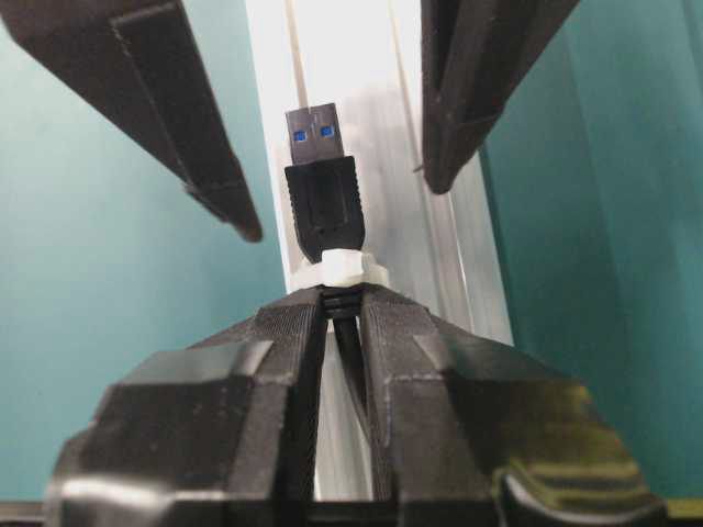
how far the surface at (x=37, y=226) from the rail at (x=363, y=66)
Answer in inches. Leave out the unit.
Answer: 4.5
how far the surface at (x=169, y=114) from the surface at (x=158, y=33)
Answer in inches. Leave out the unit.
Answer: 0.7
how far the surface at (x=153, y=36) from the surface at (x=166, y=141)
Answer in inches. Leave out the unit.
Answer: 0.9
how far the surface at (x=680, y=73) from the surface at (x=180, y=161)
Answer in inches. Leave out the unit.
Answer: 7.4
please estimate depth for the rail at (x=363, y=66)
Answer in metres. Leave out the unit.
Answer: 0.219
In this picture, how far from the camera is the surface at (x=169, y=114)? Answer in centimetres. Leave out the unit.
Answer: 11.2
